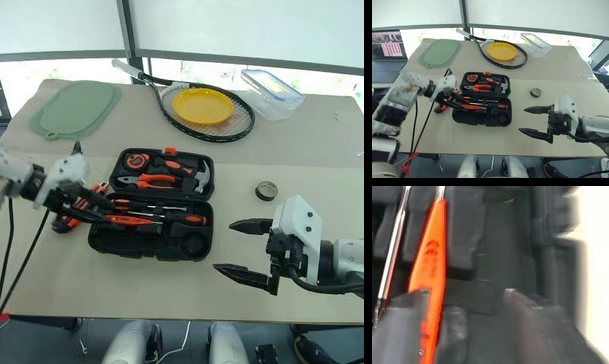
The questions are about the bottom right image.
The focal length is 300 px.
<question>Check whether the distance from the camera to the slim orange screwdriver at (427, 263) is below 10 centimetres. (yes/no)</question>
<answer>No.</answer>
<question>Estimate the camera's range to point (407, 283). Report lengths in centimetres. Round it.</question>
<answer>16 centimetres.</answer>
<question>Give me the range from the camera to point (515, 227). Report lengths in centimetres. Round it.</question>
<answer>19 centimetres.</answer>
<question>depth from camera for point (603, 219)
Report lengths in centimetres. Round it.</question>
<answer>22 centimetres.</answer>
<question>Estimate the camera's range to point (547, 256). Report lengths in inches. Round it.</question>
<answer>7 inches.</answer>
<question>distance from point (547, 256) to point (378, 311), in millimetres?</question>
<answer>94 millimetres.</answer>
